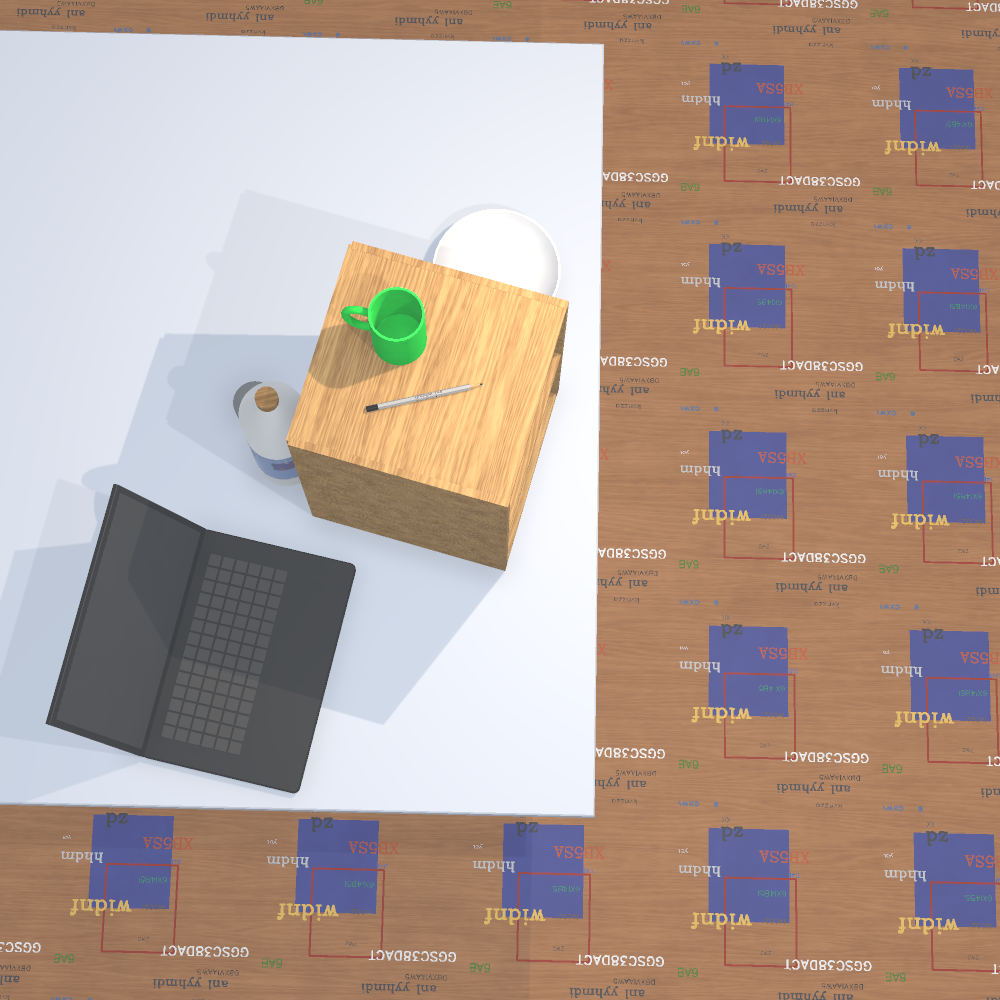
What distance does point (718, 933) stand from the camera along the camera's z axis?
12.057ft

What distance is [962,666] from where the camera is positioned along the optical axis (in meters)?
3.77

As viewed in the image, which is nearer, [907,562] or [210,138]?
[210,138]

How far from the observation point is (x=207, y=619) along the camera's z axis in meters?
3.11

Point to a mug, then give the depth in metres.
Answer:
(393, 325), 2.786 metres

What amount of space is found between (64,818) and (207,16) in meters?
1.45

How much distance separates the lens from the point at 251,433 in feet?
9.62

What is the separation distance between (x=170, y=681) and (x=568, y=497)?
0.61 m

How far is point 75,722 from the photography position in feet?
9.65

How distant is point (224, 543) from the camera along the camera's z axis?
3134mm

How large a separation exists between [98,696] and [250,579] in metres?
0.28

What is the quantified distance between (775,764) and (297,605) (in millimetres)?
1011

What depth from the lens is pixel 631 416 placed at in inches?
152.28

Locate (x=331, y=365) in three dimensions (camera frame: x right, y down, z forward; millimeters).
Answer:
(-209, -167, 2779)

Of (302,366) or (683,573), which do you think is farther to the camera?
(683,573)

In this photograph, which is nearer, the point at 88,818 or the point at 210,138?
the point at 210,138

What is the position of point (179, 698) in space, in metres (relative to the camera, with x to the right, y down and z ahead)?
(-0.442, 0.274, 3.086)

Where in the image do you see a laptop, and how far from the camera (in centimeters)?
(201, 646), 310.1 centimeters

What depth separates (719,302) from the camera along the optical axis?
12.843 ft
